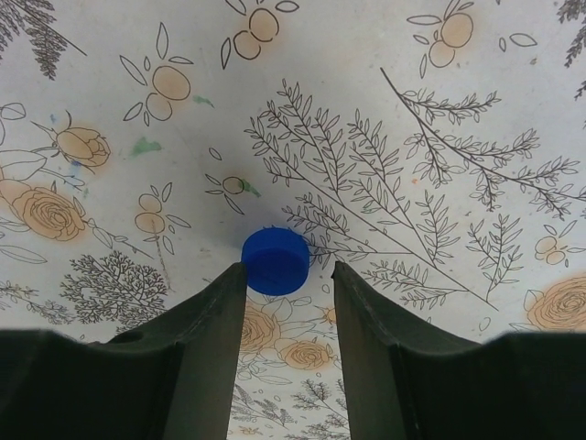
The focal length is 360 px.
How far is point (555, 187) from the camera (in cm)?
14.4
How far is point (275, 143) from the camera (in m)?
0.134
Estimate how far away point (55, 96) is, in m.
0.124
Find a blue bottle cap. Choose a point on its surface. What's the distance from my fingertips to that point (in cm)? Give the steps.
Where the fingertips would meet: at (289, 270), depth ≈ 14.9 cm
Blue bottle cap: at (276, 252), depth ≈ 14.7 cm
Forward = object depth - fingertip depth = 14.7 - 14.9 = -0.2 cm
Right of the fingertips ≈ -0.6 cm
Down from the fingertips ≈ -0.8 cm
Total distance = √(forward² + right² + down²) = √((-0.2)² + (-0.6)² + (-0.8)²) = 1.0 cm
